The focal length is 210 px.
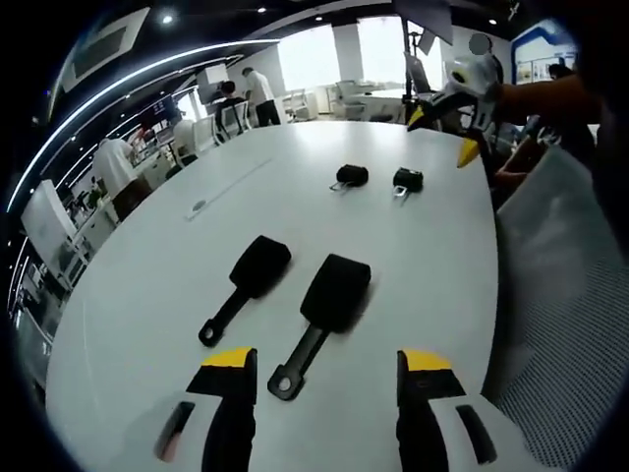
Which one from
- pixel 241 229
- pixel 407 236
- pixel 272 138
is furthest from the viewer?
pixel 272 138

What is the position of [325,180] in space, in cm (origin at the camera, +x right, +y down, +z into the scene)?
(0.1, -14.3, 40.7)

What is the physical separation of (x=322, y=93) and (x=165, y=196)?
4.15m

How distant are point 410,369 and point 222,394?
83 millimetres

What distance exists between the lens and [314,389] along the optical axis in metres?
0.17

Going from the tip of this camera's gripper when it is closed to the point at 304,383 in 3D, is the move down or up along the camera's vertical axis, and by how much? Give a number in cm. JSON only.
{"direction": "down", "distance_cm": 6.9}

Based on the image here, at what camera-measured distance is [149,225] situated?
44.3 centimetres

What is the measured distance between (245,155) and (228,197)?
282mm

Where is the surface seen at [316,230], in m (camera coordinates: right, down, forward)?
(-0.013, -0.030, 0.308)

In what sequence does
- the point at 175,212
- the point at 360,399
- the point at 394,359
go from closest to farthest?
the point at 360,399 < the point at 394,359 < the point at 175,212

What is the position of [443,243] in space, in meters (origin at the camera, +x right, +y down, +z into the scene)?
(0.164, -0.010, 0.257)

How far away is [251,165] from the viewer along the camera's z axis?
0.54 metres

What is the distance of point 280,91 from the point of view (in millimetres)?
3411

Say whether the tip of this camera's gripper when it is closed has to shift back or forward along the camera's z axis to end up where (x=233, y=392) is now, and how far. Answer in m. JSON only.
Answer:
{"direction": "back", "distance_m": 0.053}

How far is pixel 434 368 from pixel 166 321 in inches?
12.99

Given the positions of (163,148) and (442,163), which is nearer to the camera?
(442,163)

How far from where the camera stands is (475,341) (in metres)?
0.16

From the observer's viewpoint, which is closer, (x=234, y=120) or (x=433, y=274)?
(x=433, y=274)

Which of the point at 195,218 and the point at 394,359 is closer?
the point at 394,359

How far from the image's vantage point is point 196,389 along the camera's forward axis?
0.06 metres

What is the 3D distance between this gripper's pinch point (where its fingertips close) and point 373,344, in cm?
9.1

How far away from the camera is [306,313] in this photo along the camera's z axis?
19.7 centimetres

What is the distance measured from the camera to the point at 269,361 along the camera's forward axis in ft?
0.62

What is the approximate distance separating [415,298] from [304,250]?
157 mm

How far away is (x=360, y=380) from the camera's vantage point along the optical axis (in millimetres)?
166

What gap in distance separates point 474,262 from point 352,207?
0.21 m

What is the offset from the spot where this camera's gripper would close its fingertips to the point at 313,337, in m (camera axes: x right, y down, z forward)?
(-0.016, 0.028, 0.079)
